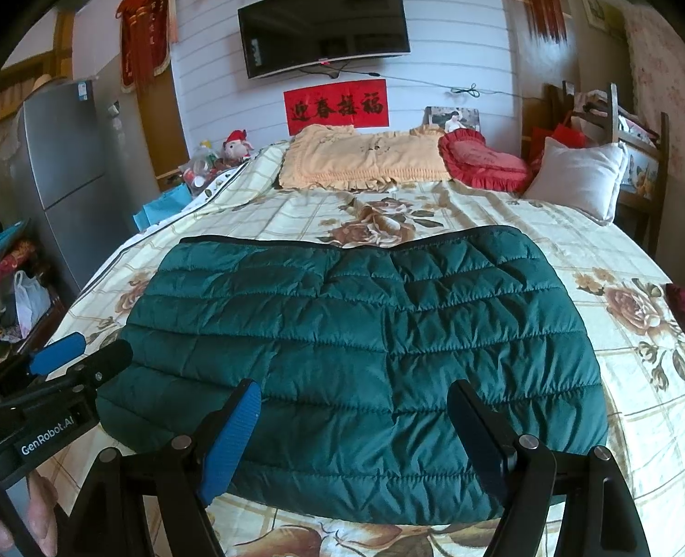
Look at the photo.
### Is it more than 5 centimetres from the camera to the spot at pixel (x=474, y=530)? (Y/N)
Y

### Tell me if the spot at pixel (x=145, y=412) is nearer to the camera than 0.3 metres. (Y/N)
Y

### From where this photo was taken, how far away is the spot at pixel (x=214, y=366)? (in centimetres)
18.3 centimetres

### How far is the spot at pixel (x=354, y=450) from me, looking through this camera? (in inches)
5.6 inches

